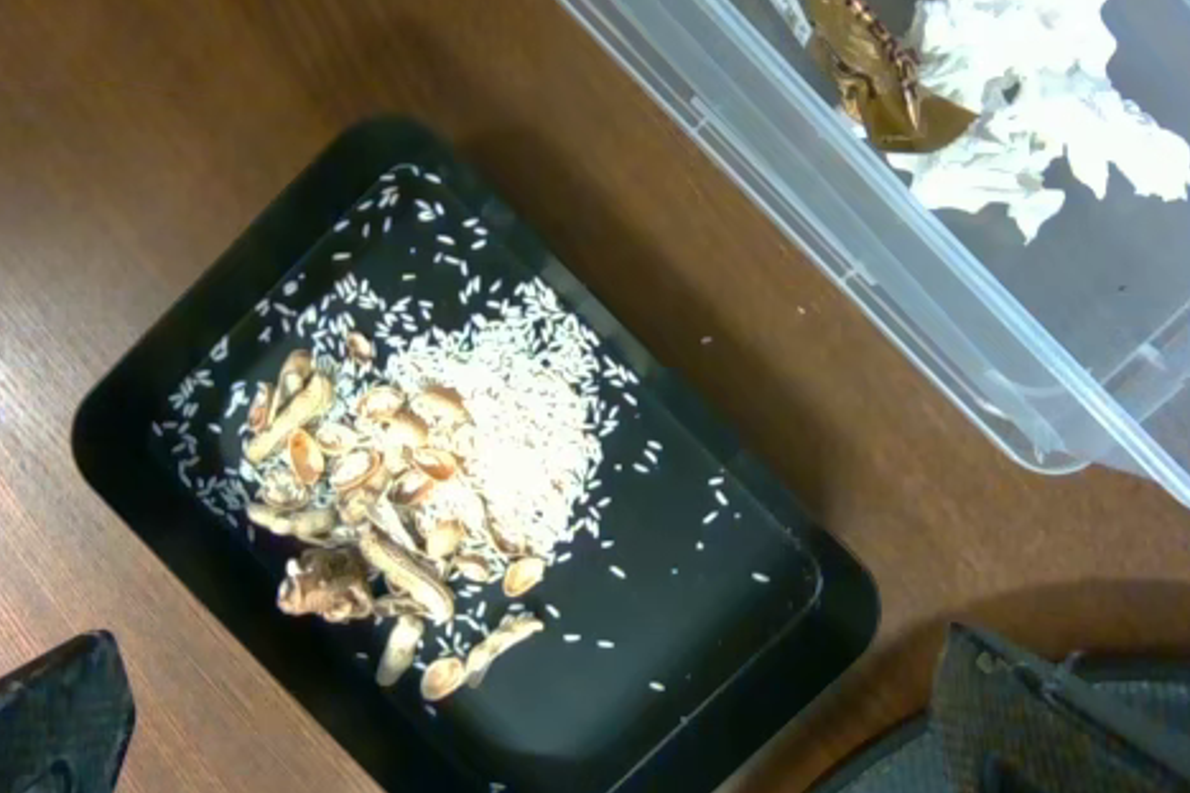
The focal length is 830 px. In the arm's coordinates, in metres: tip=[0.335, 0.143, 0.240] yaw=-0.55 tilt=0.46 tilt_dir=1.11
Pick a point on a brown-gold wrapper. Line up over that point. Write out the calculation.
Brown-gold wrapper: pixel (839, 34)
Spot straight below the gripper: (562, 466)
Offset right in the picture ≈ 0.098 m
Offset up in the picture ≈ 0.161 m
Picture right, in the arm's axes = (cos(yaw), sin(yaw)) = (cos(-0.55), sin(-0.55)) = (0.853, -0.523)
Picture up, in the arm's axes = (-sin(yaw), cos(yaw)) = (0.523, 0.853)
Move = offset right * picture right + offset up * picture up = 0.098 * (0.853, -0.523) + 0.161 * (0.523, 0.853) = (0.168, 0.086) m
Target = tip + move = (0.335, 0.143) + (0.168, 0.086) = (0.503, 0.229) m
Distance to move = sqrt(0.168^2 + 0.086^2) = 0.189 m
Lined up before moving (within 0.02 m)? 0.189 >= 0.02, so no
